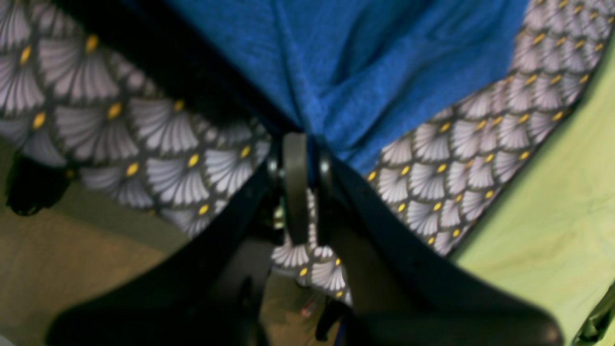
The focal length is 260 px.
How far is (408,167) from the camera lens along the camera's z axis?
184mm

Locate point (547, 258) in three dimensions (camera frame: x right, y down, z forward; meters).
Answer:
(0.252, 0.089, 0.273)

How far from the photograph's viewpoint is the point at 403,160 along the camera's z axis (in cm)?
18.2

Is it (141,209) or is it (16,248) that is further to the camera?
(16,248)

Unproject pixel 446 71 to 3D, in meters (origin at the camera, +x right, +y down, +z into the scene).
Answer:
(0.080, -0.059, 0.151)

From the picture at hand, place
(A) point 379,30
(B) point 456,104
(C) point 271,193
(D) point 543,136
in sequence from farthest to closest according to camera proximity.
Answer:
1. (D) point 543,136
2. (B) point 456,104
3. (A) point 379,30
4. (C) point 271,193

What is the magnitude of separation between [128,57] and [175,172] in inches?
2.18

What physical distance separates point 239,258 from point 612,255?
0.502 m

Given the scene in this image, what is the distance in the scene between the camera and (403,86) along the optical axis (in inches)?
5.73

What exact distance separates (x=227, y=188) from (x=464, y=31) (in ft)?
0.538

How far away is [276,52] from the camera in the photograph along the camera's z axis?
11.7 centimetres

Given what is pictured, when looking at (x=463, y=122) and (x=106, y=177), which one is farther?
(x=463, y=122)

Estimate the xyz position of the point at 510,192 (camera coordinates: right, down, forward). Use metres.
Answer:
(0.168, 0.016, 0.217)

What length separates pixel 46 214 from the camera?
75.6 centimetres

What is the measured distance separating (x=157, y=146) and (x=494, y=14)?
0.675 ft

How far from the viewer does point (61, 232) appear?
2.567ft

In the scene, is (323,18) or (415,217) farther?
(415,217)

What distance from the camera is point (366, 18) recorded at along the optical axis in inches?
5.34

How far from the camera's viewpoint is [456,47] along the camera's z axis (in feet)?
0.502

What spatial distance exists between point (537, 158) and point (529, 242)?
8.8cm

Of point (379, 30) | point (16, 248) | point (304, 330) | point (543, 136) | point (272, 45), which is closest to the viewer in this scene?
point (272, 45)

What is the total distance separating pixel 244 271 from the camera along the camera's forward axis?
0.068 metres

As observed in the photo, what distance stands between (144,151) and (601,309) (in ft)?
2.049
